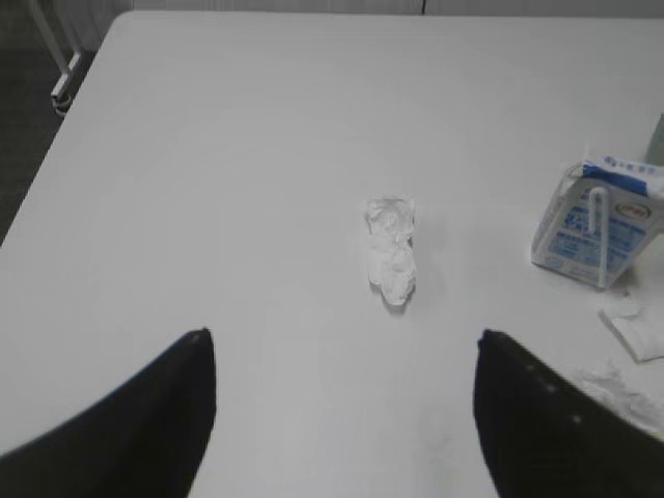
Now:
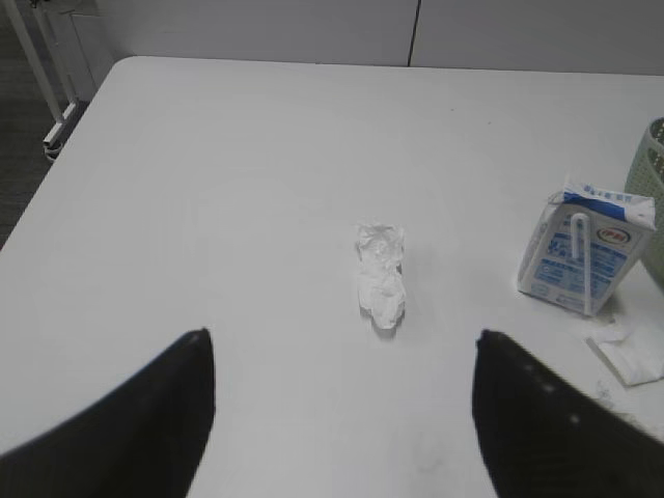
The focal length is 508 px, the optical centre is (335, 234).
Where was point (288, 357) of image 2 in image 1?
[298, 333]
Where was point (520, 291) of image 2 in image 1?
[533, 262]
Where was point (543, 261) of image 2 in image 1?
[558, 235]
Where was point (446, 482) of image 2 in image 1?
[453, 458]
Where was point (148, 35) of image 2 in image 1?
out of view
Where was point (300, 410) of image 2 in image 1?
[310, 386]
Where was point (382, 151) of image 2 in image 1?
[393, 113]
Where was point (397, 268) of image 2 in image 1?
[408, 241]
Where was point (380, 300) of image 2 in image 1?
[390, 275]
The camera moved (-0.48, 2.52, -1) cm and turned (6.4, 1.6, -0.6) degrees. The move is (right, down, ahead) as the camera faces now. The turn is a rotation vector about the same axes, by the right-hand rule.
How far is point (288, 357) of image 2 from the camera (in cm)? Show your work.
Match in image 1: (298, 333)
Lens distortion: small
Corrected for the turn = (298, 333) rotated by (-6.4, -1.6, 0.6) degrees = (281, 393)
Disparity in y = 393 - 357 = 36 px
Pixels from centre = 393 - 234 = 159 px
Depth = (focal length * move down - pixels from centre * move ahead) / disparity = (508 * 2.52 - 159 * (-1)) / 36 = (1280.16 - (-159)) / 36 = 1439.16 / 36 = 40.0 cm
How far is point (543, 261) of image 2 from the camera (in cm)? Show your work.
Match in image 1: (558, 235)
Lens distortion: small
Corrected for the turn = (558, 235) rotated by (-6.4, -1.6, 0.6) degrees = (542, 294)
Disparity in y = 294 - 261 = 33 px
Pixels from centre = 294 - 234 = 60 px
Depth = (focal length * move down - pixels from centre * move ahead) / disparity = (508 * 2.52 - 60 * (-1)) / 33 = (1280.16 - (-60)) / 33 = 1340.16 / 33 = 40.6 cm
